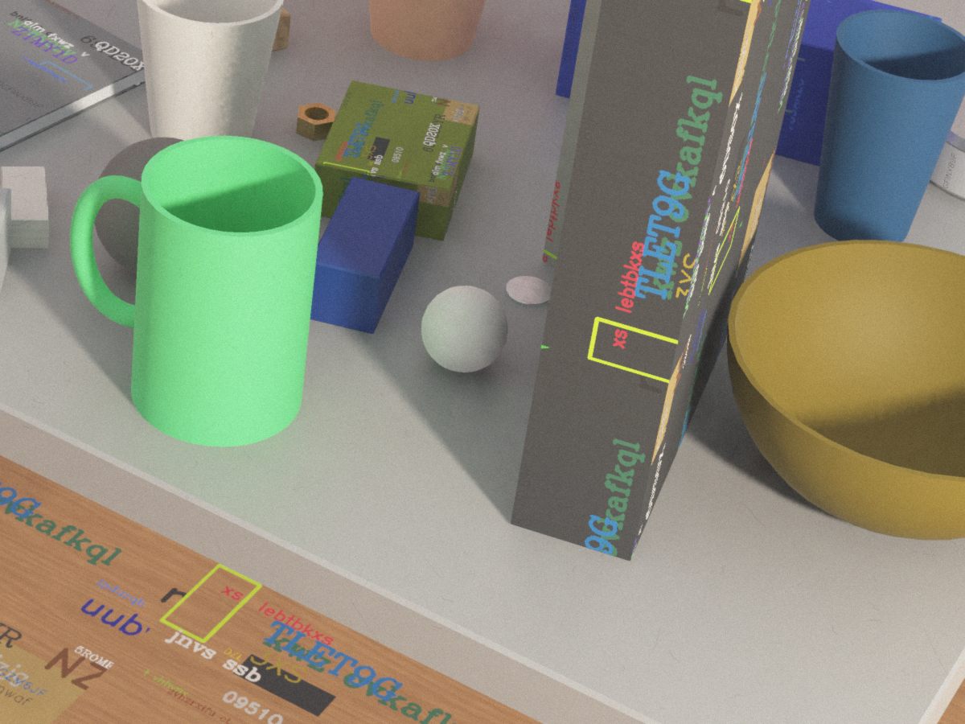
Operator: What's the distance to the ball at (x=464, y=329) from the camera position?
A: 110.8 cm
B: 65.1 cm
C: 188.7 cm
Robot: A
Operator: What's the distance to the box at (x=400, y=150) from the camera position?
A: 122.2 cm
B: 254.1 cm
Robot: A
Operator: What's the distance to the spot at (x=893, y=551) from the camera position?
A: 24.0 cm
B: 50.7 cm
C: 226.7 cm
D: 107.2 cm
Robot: D
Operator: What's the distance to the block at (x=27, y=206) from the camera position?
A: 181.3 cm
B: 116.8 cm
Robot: B
